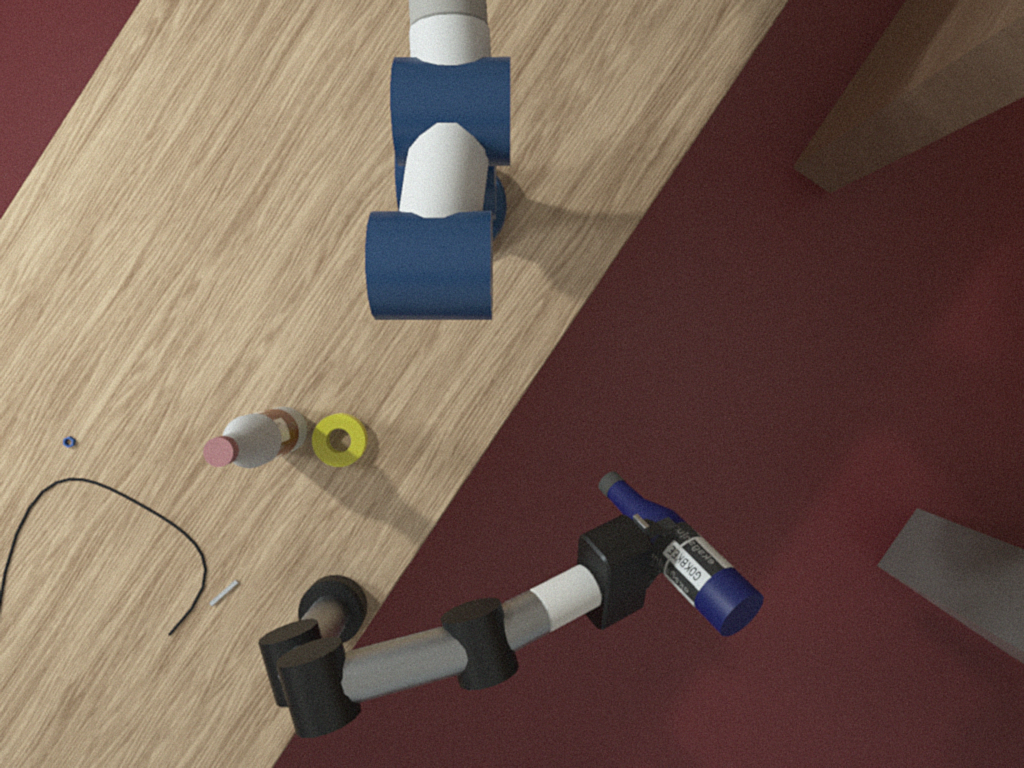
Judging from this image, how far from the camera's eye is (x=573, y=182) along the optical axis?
1.01 meters

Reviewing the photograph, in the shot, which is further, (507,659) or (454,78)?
(507,659)

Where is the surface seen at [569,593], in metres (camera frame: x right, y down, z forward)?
(0.060, 0.218, 0.825)

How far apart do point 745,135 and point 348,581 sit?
1.21m

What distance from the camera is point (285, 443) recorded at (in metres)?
0.93

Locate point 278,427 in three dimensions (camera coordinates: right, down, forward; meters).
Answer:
(-0.268, 0.050, 0.912)

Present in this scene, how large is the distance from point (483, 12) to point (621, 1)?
1.334 ft

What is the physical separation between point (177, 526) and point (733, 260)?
118.2 centimetres

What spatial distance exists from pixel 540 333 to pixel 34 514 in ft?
2.29

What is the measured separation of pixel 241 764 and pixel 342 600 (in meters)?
0.27

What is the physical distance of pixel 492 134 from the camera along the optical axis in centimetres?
65.7

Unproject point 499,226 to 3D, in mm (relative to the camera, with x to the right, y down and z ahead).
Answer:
(-15, -195, 984)

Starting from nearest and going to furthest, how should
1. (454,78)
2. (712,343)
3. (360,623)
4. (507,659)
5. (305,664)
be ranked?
(454,78) < (305,664) < (507,659) < (360,623) < (712,343)

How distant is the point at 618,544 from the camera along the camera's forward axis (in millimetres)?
825

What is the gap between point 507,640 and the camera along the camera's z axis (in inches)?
31.12

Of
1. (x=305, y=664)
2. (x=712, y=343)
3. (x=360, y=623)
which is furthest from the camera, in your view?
(x=712, y=343)

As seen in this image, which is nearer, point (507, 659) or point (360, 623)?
point (507, 659)

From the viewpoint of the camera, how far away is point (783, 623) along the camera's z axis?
1691mm

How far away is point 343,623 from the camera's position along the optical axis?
969 millimetres

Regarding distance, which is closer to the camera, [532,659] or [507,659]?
[507,659]

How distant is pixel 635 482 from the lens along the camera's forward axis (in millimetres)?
1679

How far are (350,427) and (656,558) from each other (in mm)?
411

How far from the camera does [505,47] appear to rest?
3.307 feet
